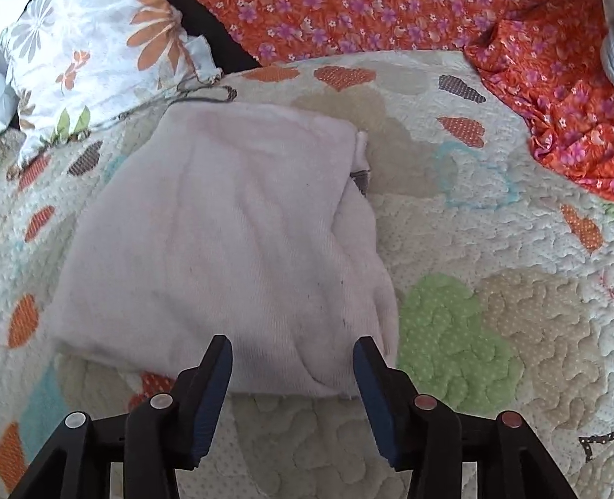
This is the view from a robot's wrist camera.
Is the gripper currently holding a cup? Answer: No, it is not.
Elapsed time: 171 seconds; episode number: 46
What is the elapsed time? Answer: 171 seconds.
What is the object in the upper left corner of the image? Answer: It is a white pillow with a floral and leaf print.
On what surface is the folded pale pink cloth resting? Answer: A patterned quilted bedspread.
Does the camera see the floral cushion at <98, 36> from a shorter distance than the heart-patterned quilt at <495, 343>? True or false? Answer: False.
